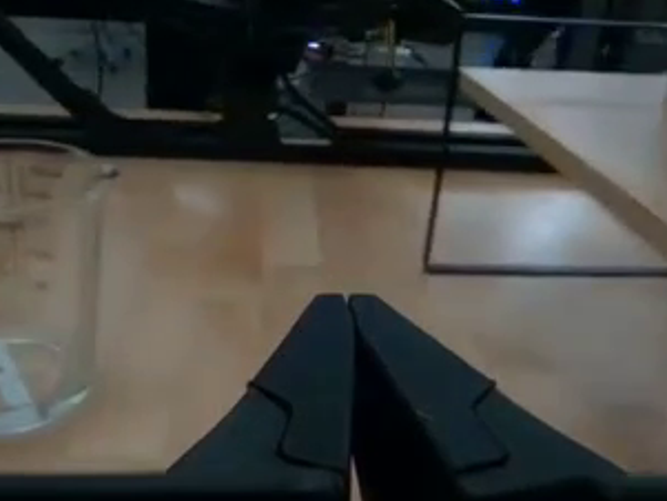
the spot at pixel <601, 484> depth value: 0.040 m.
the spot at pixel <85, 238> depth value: 0.327 m.
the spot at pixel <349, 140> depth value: 0.754 m.
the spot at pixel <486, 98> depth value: 0.413 m.
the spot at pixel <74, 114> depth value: 0.695 m.
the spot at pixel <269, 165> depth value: 0.715 m.
